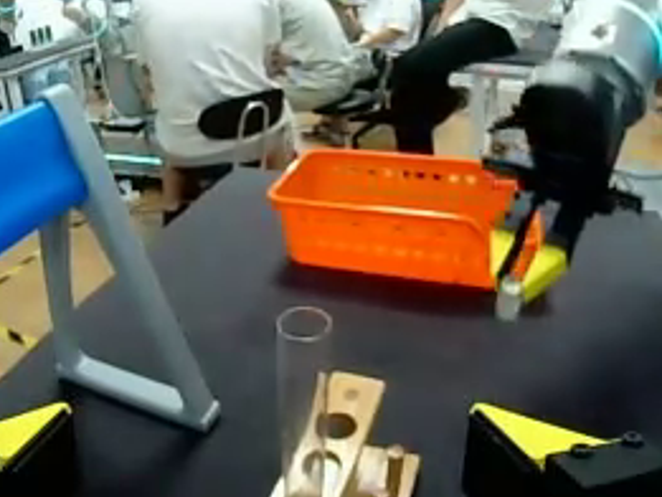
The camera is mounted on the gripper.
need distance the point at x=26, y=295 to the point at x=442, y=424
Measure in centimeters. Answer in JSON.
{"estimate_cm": 197.5}
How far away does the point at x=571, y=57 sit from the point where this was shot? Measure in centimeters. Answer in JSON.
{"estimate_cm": 38.1}
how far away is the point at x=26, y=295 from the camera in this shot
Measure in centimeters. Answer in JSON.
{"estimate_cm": 190.0}
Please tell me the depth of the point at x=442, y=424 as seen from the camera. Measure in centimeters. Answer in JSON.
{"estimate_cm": 40.9}
